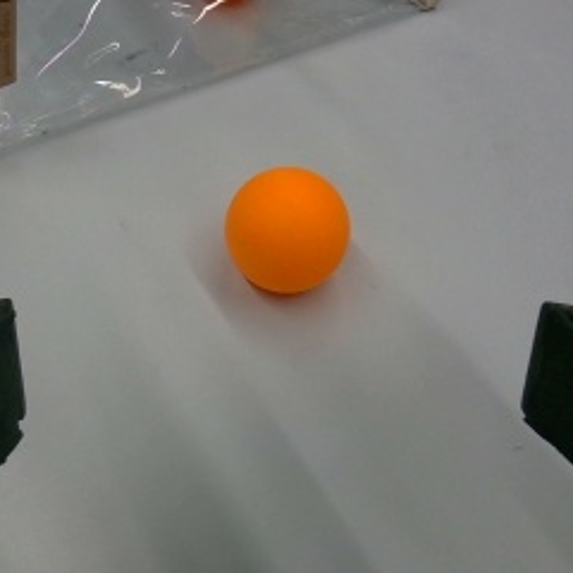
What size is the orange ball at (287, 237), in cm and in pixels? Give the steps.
Actual size ~ 3.9 cm
Edges: (287, 168), (287, 294)
Apparent size = 294 - 168 = 126 px
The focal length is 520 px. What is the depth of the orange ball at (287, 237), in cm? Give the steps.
Depth = focal length * actual size / apparent size = 520 * 3.9 / 126 = 16.1 cm
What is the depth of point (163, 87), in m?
0.23
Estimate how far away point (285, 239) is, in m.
0.15
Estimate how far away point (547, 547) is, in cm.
13.9
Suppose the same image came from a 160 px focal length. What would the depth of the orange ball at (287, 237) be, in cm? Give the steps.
Depth = focal length * actual size / apparent size = 160 * 3.9 / 126 = 5.0 cm
